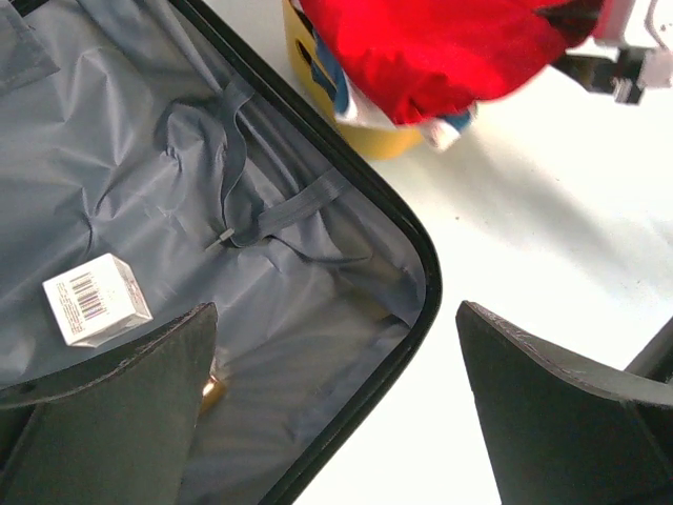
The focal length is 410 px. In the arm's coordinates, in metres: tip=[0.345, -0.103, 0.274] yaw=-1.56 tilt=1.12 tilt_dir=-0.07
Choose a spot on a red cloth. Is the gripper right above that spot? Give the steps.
Red cloth: pixel (506, 42)
Going straight down, the gripper lands at: (300, 334)
Error right in the picture ≈ 0.151 m
Error up in the picture ≈ 0.217 m
Picture right, in the arm's axes = (cos(yaw), sin(yaw)) = (cos(-1.56), sin(-1.56)) = (0.011, -1.000)
Picture up, in the arm's axes = (-sin(yaw), cos(yaw)) = (1.000, 0.011)
Move = error right × picture right + error up × picture up = 0.151 × (0.011, -1.000) + 0.217 × (1.000, 0.011) = (0.219, -0.149) m
Goal = tip + move = (0.345, -0.103) + (0.219, -0.149) = (0.564, -0.252) m
Length of the move = √(0.219² + (-0.149)²) = 0.265 m
Lined up (within 0.02 m)? 0.265 ≥ 0.02, so no
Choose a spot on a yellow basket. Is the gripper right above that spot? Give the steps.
Yellow basket: pixel (374, 144)
Going straight down, the gripper lands at: (300, 334)
Error right in the picture ≈ 0.077 m
Error up in the picture ≈ 0.197 m
Picture right, in the arm's axes = (cos(yaw), sin(yaw)) = (cos(-1.56), sin(-1.56)) = (0.011, -1.000)
Picture up, in the arm's axes = (-sin(yaw), cos(yaw)) = (1.000, 0.011)
Move = error right × picture right + error up × picture up = 0.077 × (0.011, -1.000) + 0.197 × (1.000, 0.011) = (0.198, -0.075) m
Goal = tip + move = (0.345, -0.103) + (0.198, -0.075) = (0.543, -0.178) m
Length of the move = √(0.198² + (-0.075)²) = 0.212 m
Lined up (within 0.02 m)? 0.212 ≥ 0.02, so no
